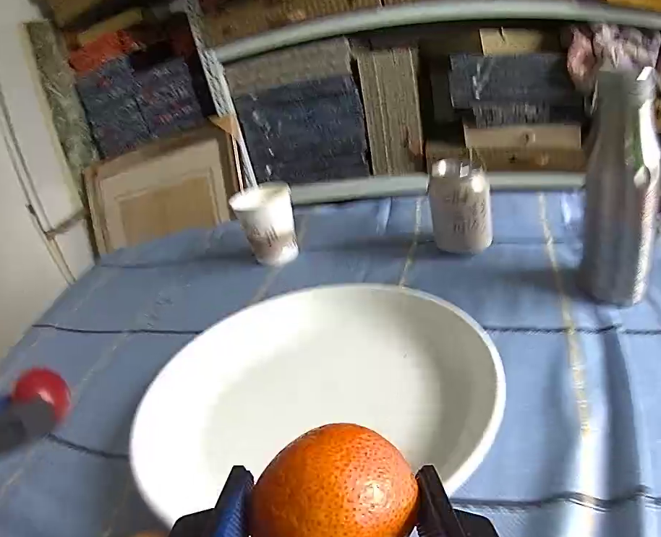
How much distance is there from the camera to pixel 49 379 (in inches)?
6.99

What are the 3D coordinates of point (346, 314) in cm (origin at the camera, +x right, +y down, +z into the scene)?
(1.3, 3.9, 38.0)

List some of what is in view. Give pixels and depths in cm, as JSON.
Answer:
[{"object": "tomato", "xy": [44, 389], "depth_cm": 17.2}]

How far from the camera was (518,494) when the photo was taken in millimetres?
215

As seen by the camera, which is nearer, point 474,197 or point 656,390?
point 656,390

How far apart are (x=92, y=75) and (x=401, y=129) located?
1.168 meters

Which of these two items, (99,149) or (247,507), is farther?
(99,149)

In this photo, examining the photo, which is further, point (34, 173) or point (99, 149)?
point (99, 149)

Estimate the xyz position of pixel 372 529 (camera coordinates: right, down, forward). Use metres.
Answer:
(0.010, 0.059, 0.088)

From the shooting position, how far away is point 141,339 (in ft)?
1.513

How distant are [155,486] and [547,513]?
23.4 centimetres

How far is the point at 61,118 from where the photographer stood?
1.418 meters

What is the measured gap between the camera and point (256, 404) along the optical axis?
32.5 cm

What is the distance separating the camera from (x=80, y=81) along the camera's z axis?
1453 millimetres

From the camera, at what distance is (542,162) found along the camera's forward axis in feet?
3.868

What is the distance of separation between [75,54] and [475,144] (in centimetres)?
149.6

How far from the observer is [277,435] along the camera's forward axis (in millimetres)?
291

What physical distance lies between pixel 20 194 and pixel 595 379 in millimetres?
1661
